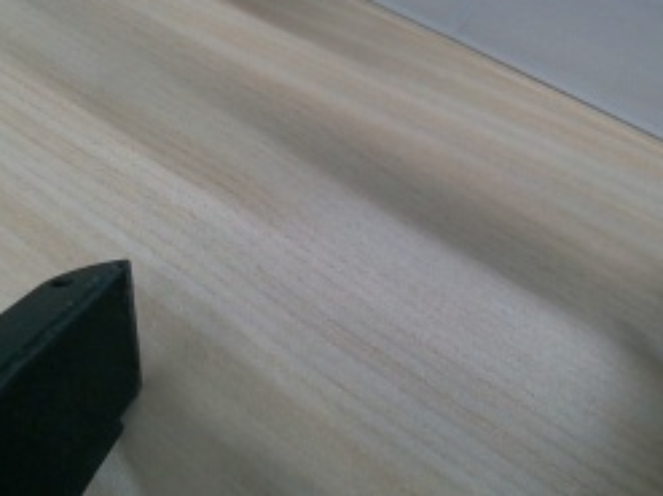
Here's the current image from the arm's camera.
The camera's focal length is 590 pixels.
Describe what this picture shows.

A black gripper part at the lower left is seen over a light wood-grain surface with soft shadows, with a plain grey area in the top right corner.

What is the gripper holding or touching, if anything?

Nothing that can be seen.

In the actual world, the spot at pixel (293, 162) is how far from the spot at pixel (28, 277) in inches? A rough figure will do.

2 inches

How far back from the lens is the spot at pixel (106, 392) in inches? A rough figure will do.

3 inches

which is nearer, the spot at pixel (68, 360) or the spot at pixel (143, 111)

the spot at pixel (68, 360)

